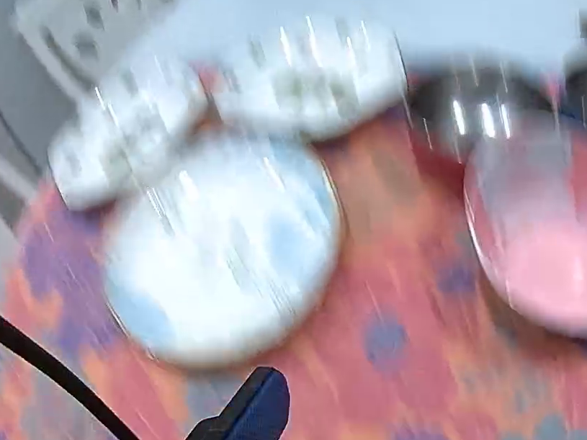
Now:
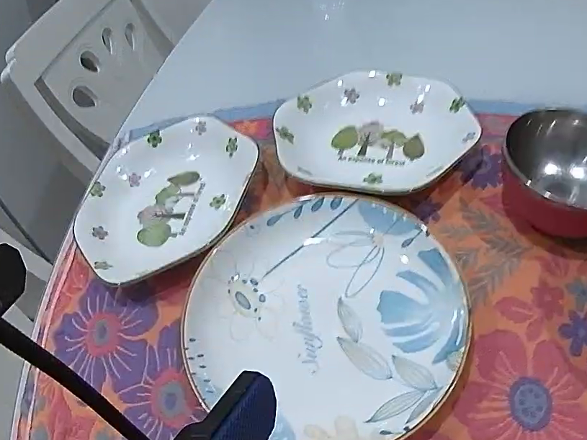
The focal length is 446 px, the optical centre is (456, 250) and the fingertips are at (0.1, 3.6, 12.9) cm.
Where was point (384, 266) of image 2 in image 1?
[279, 198]
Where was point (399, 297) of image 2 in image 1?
[288, 227]
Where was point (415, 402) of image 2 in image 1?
[275, 322]
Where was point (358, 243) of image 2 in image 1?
[266, 177]
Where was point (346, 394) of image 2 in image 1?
[223, 309]
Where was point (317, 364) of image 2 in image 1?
[207, 280]
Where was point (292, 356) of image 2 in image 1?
[189, 272]
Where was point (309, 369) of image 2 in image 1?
[200, 283]
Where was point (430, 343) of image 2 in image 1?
[298, 270]
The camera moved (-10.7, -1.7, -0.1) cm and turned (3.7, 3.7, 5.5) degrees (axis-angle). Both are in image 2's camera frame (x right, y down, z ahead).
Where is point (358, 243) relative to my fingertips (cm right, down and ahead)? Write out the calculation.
In image 1: (266, 177)
Lens distortion: too large to triangulate
Depth ≈ 33.5 cm
Right of the camera = (x − centre x) × depth / focal length = (358 − 456) × 33.5 / 446 = -7.4 cm
Down from the camera = (y − centre y) × depth / focal length = (243 − 250) × 33.5 / 446 = -0.5 cm
Offset = (right, down, depth) − fingertips = (-7.4, -0.5, 33.5) − (0.1, 3.6, 12.9) = (-7.5, -4.1, 20.6) cm
If I closed now, would that point be between the fingertips? no
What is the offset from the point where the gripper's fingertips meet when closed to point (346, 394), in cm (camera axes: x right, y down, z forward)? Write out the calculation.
In image 1: (223, 309)
Lens distortion: too large to triangulate
Depth ≈ 27.0 cm
Right of the camera ≈ -7.1 cm
Down from the camera ≈ 9.3 cm
Offset = (right, down, depth) − fingertips = (-7.1, 9.3, 27.0) − (0.1, 3.6, 12.9) = (-7.2, 5.7, 14.1) cm
If I closed now, would that point be between the fingertips? no
